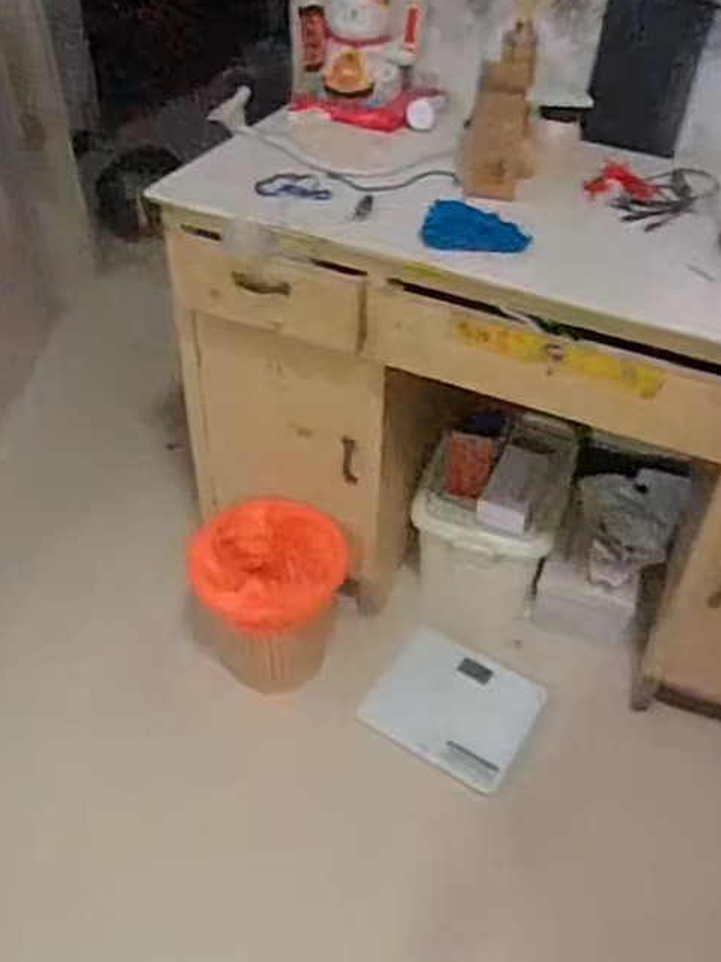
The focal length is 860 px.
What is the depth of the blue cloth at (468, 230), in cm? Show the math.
Opposite edges: (419, 228), (531, 236)
Real size ≈ 16.2 cm
Size in pixels = √((531 − 419)² + (236 − 228)²) = 112 px
Depth = focal length × real size / size in pixels = 860 × 16.2 / 112 = 124.4 cm
